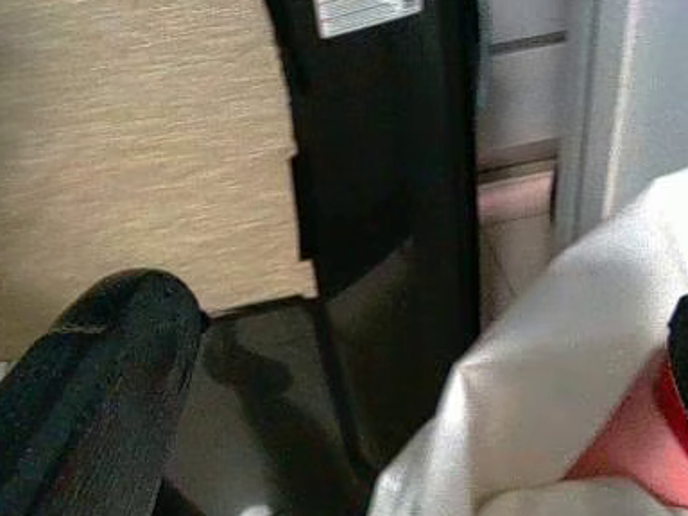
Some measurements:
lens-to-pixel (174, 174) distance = 46.5 cm.
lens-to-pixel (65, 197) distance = 45.9 cm.
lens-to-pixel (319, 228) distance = 52.4 cm.
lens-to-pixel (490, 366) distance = 22.2 cm.
